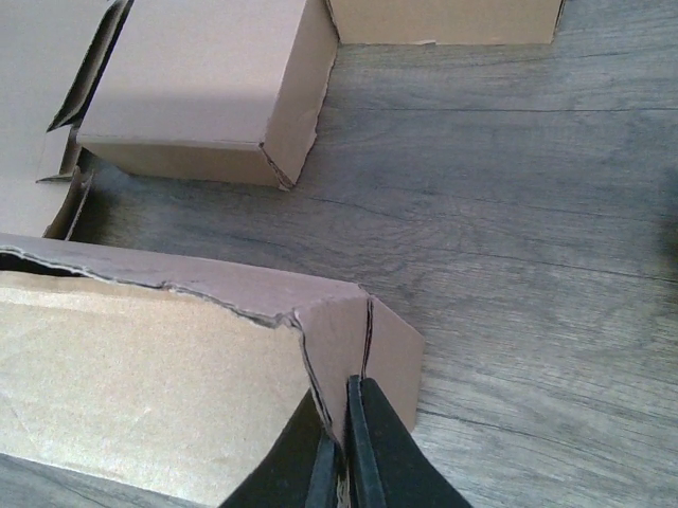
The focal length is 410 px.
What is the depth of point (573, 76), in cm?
31.4
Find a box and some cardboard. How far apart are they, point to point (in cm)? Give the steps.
Box: at (210, 94), depth ≈ 32.4 cm
Cardboard: at (159, 370), depth ≈ 12.0 cm
Difference in the image plane ≈ 16.7 cm
Depth difference = 32.4 - 12.0 = 20.4 cm
Straight-line distance = sqrt(difference in the image plane^2 + depth difference^2) = sqrt(16.7^2 + 20.4^2) = 26.4 cm
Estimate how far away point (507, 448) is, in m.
0.25
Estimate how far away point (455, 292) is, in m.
0.29
